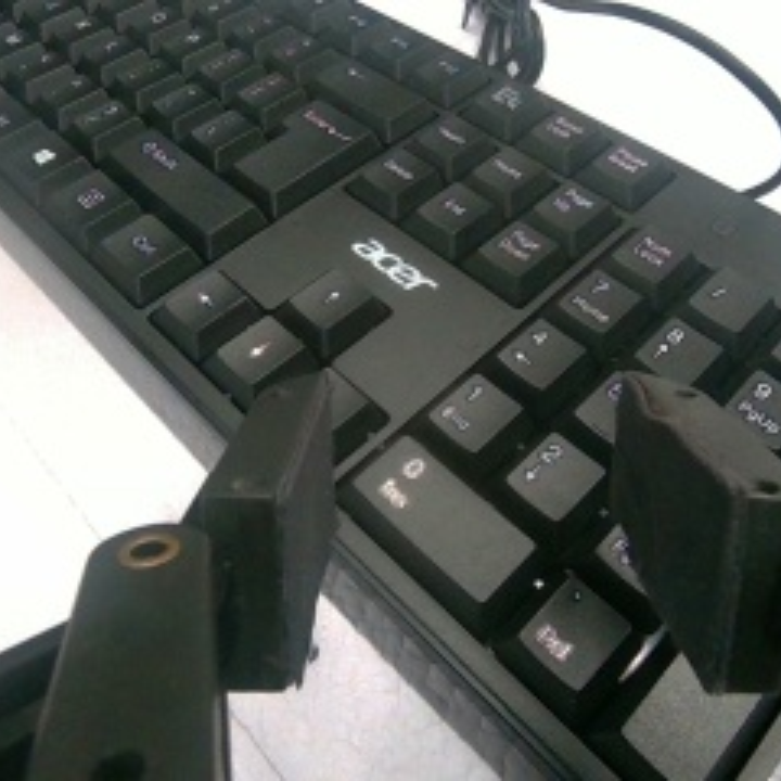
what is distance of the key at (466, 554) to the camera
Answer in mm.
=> About 116mm from the camera.
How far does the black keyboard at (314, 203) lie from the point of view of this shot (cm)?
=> I'd say 17cm.
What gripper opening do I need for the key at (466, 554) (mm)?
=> roughly 17mm
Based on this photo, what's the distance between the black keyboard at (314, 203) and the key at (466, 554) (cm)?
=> Straight line: 10cm.
